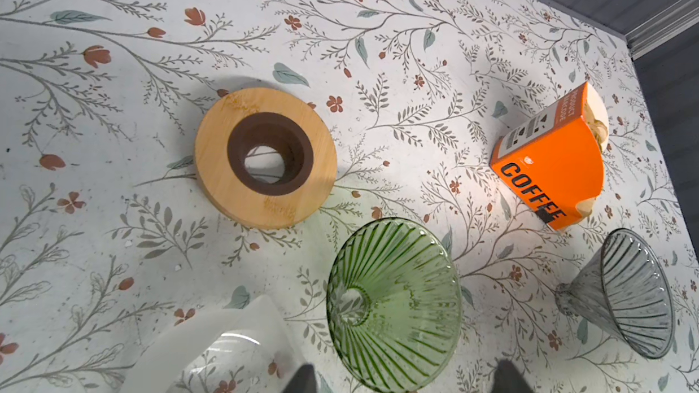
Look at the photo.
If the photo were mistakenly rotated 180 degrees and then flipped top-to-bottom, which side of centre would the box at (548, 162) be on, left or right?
left
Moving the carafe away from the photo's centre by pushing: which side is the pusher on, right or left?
right
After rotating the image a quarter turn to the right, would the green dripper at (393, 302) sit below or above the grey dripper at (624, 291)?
above
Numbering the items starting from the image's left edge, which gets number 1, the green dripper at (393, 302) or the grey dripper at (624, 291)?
the green dripper
